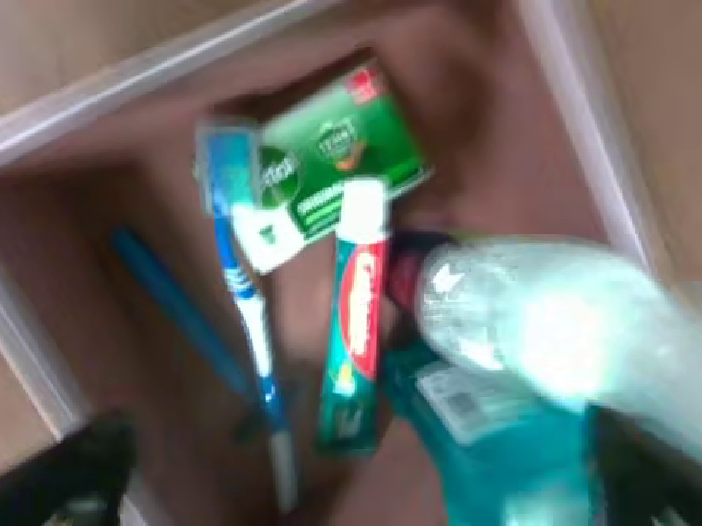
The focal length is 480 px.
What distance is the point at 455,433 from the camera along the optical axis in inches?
5.94

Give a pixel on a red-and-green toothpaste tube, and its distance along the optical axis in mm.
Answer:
(354, 322), 210 mm

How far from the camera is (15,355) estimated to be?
0.452 feet

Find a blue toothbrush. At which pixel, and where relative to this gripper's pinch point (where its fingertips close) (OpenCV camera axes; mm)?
(244,292), offset (-45, -22, 110)

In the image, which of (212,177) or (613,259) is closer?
(613,259)

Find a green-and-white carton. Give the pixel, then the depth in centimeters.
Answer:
[323,167], 20.5 centimeters

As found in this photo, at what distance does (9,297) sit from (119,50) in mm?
131

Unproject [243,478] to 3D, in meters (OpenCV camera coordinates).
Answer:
(-0.056, 0.112, 0.245)

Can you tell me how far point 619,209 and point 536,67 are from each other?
57mm

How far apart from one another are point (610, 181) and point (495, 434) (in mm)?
91

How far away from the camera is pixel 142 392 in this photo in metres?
0.200

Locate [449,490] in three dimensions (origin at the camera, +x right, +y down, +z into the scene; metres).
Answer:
(0.028, 0.065, 0.135)

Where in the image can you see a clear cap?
(566, 329)

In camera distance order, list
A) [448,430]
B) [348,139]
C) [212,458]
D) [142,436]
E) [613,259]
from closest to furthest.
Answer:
[613,259] < [448,430] < [142,436] < [348,139] < [212,458]

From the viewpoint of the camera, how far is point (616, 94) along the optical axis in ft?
0.820

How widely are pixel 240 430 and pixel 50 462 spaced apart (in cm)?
17.8

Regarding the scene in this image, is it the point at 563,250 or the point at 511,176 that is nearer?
the point at 563,250

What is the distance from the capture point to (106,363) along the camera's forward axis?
0.590 ft

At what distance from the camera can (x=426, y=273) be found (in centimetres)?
14.8

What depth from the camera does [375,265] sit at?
0.659 ft

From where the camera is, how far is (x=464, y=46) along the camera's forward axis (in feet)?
0.692
